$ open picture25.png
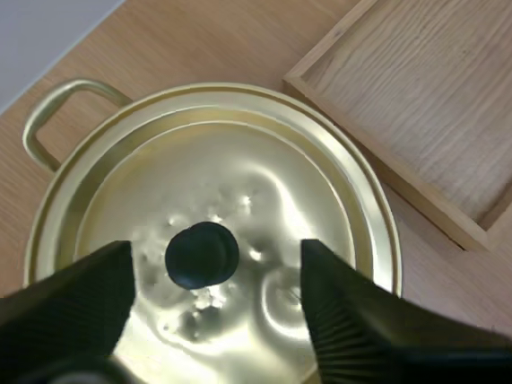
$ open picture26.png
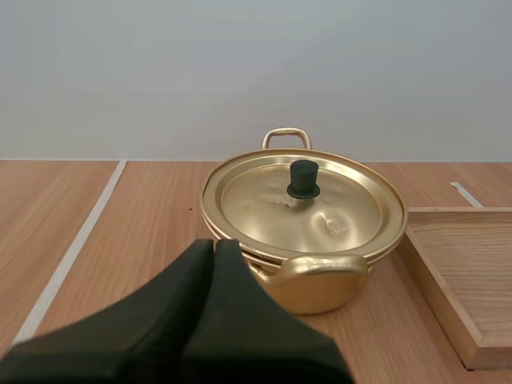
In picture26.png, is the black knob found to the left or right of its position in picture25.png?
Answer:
right
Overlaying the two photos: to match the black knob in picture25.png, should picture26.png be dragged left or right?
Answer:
left
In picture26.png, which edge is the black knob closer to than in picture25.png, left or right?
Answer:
right
